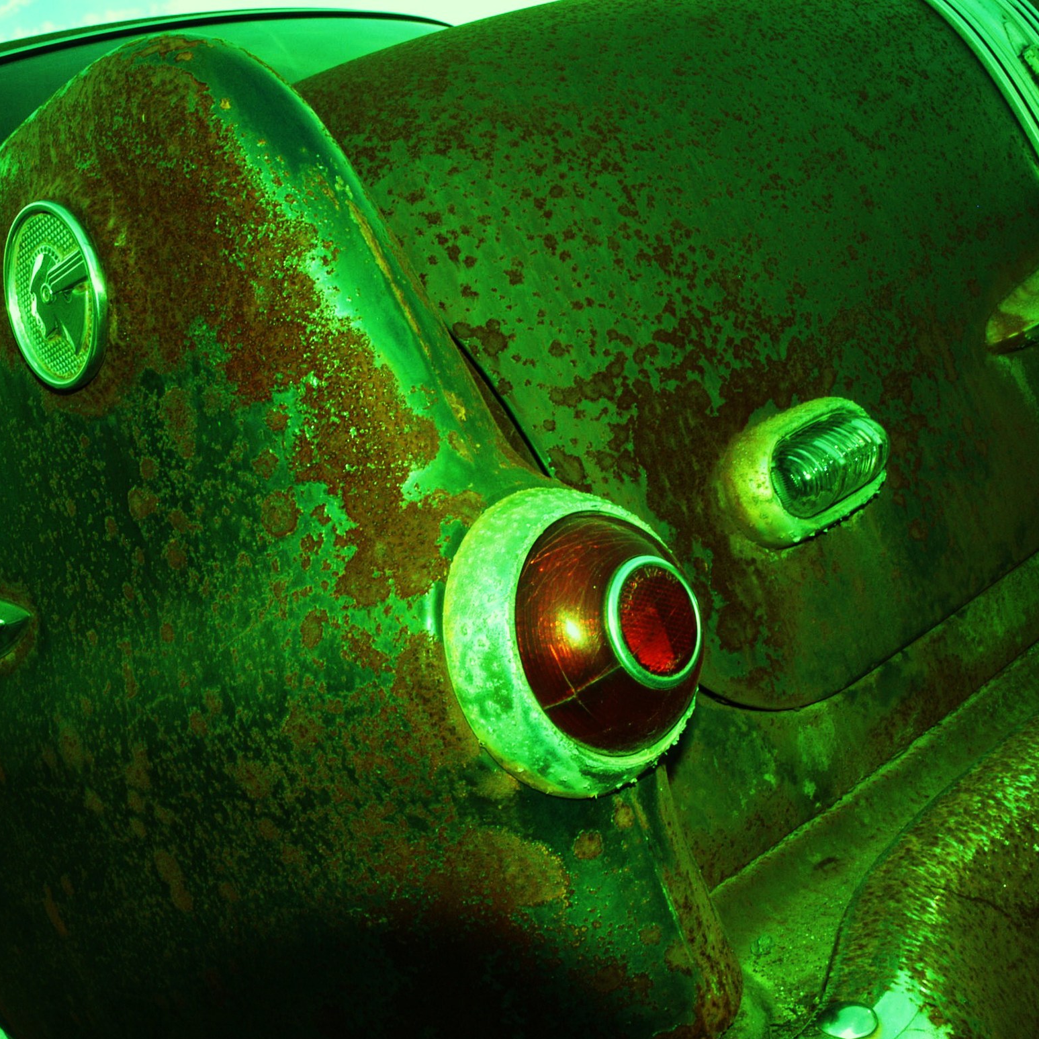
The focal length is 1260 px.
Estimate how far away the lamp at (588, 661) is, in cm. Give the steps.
Endpoints: (570, 488), (570, 797)
Actual size ≈ 15.3 cm
Apparent size = 797 - 488 = 309 px
Depth = focal length * actual size / apparent size = 1260 * 15.3 / 309 = 62.4 cm
